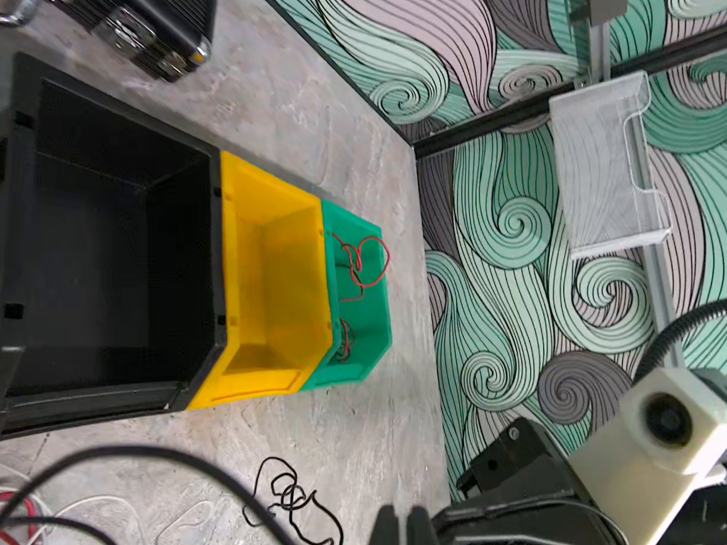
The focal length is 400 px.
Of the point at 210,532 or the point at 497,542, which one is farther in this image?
the point at 210,532

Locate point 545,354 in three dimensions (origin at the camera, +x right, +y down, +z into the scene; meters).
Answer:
(0.359, 0.151, 0.750)

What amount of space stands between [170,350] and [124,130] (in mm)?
142

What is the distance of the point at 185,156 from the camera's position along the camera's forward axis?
308mm

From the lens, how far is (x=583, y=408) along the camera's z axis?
0.702 metres

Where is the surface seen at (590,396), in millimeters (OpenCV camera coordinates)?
(422, 216, 698)

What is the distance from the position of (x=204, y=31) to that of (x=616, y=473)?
0.403 metres

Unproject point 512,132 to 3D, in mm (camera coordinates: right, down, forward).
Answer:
(322, -278, 848)

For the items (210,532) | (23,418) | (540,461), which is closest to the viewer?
(540,461)

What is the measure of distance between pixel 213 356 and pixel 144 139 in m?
0.143

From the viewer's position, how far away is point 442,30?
66.0 centimetres

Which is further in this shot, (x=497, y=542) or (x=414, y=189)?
(x=414, y=189)

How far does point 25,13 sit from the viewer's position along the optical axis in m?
0.285

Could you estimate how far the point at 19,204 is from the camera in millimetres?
207

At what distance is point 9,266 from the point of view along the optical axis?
199 mm

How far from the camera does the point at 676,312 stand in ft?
2.114

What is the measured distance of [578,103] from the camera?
2.323 ft

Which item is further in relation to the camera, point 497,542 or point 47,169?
point 47,169

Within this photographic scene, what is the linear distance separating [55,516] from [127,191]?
0.213 metres

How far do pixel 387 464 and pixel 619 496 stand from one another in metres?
0.447

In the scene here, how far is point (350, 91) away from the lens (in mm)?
695

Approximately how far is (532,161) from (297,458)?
0.698 meters

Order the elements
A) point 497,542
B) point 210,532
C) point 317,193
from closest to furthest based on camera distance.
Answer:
point 497,542
point 210,532
point 317,193
